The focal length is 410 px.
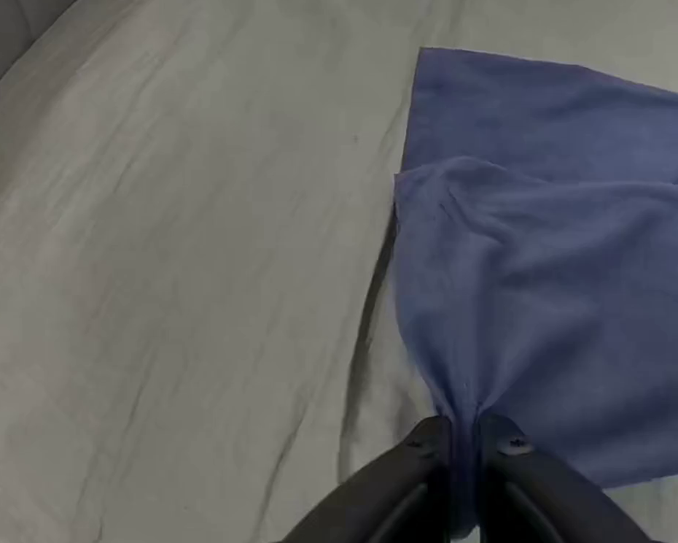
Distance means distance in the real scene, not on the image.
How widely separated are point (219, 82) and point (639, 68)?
367 mm

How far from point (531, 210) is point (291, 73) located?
214mm

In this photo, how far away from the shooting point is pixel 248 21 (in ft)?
1.149

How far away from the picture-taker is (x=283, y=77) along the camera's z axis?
298 mm

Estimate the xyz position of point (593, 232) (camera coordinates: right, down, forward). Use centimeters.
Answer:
(12.0, -1.8, 17.1)

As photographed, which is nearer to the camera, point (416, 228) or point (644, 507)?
point (644, 507)

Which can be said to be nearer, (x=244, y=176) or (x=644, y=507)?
(x=644, y=507)

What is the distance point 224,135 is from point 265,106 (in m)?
0.036

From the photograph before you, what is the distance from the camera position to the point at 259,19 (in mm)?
349

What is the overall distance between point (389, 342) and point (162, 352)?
4.71 inches

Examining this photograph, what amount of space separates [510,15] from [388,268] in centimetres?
29.4

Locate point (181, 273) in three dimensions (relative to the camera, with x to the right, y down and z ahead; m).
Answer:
(-0.090, 0.002, 0.230)

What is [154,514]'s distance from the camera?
17.5 cm

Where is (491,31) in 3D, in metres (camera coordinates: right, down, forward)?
(0.122, -0.212, 0.306)

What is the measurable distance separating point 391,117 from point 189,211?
0.142 metres

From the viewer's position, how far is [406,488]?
2.70 inches

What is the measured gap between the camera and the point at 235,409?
193mm

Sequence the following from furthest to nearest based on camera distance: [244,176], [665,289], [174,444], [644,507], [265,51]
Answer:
[265,51]
[244,176]
[174,444]
[665,289]
[644,507]

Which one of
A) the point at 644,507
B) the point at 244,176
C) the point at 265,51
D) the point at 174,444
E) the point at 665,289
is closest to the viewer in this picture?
the point at 644,507

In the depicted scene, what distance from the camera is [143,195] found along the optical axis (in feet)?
0.856

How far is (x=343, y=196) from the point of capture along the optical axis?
0.780 feet

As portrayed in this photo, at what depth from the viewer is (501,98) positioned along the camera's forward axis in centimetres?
25.8

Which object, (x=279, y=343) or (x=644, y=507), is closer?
(x=644, y=507)
